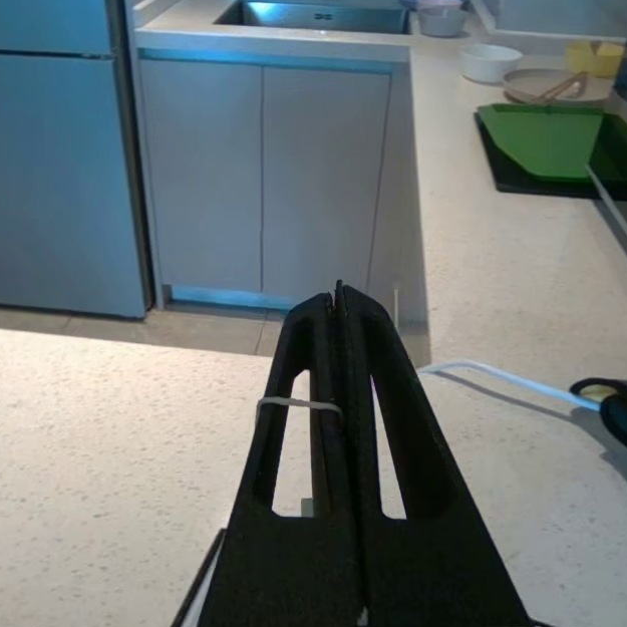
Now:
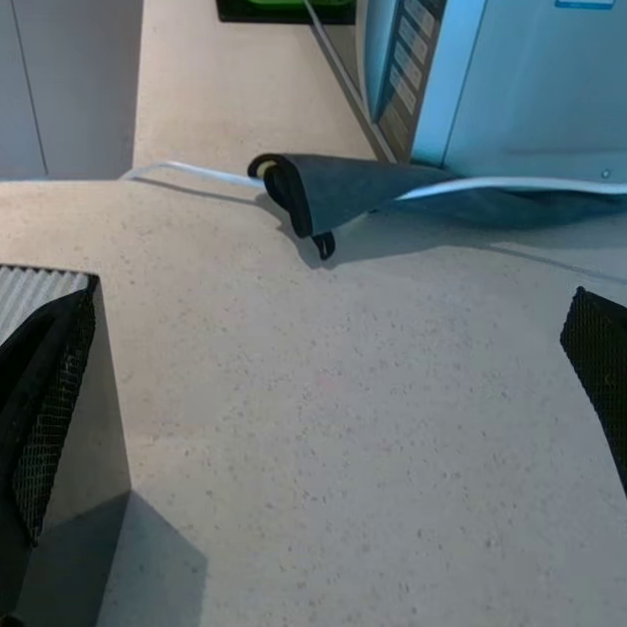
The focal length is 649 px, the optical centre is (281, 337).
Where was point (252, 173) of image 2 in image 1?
[576, 391]
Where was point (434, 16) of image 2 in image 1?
out of view
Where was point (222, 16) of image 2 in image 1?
[499, 185]
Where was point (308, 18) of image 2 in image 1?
[595, 194]
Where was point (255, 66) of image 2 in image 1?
[543, 246]
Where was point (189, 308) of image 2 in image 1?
[516, 550]
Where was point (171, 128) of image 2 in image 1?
[465, 314]
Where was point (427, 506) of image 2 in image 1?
out of view
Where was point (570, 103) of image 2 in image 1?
out of view
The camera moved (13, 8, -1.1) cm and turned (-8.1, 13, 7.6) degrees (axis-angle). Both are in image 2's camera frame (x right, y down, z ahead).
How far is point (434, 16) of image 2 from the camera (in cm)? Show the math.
In image 1: out of view, so can't triangulate
Depth by eye ≈ 44.7 cm
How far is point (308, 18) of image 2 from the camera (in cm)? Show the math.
In image 1: (595, 194)
Lens distortion: small
Corrected for the turn = (595, 194) rotated by (8.1, -13, -7.6) degrees = (412, 79)
Shift in x = 412 - 308 = 104 px
Pixels from centre = 412 - 281 = 131 px
Depth = (focal length * move right - pixels from centre * move ahead) / shift = (649 * 13 - 131 * (-1.1)) / 104 = (8437 - (-144.1)) / 104 = 8581.1 / 104 = 82.5 cm
